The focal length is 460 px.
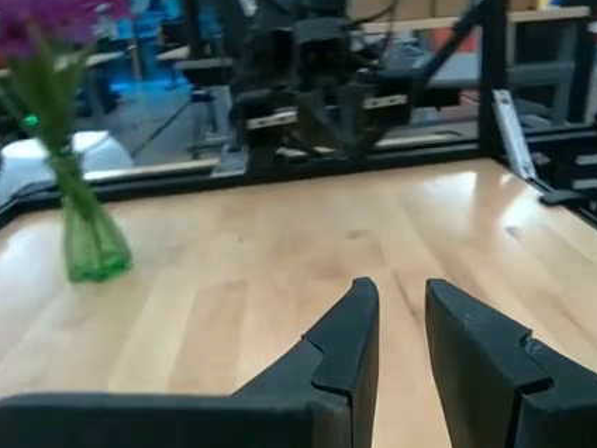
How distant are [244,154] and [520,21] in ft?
7.791

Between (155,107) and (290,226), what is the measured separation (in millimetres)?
5174

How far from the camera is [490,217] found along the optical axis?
0.520m

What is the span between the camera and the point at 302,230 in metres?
0.558

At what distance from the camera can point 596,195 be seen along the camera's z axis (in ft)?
2.408

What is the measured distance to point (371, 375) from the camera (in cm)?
7.9

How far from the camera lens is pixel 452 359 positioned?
80 millimetres

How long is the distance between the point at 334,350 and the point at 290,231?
48.8cm

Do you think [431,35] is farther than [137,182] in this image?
Yes

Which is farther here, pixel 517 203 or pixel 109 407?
pixel 517 203

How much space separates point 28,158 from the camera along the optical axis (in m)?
2.240

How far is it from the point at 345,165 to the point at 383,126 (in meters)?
0.215

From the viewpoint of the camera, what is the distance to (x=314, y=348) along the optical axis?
0.233ft

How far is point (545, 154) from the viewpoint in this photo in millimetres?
720

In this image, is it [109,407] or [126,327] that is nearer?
[109,407]

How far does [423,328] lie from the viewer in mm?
354

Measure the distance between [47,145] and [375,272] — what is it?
32.9cm

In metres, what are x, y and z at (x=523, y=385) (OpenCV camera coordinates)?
(0.030, 0.021, 0.056)

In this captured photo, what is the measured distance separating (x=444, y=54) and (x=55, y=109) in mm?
510

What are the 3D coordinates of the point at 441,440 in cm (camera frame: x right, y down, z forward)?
(8.5, 12.8, 26.0)

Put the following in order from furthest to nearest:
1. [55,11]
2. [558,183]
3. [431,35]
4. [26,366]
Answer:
[431,35] > [558,183] > [26,366] > [55,11]

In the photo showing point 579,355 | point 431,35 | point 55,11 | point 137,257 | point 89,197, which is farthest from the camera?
point 431,35

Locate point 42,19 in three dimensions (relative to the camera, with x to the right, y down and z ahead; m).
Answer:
(-0.175, -0.142, 0.342)
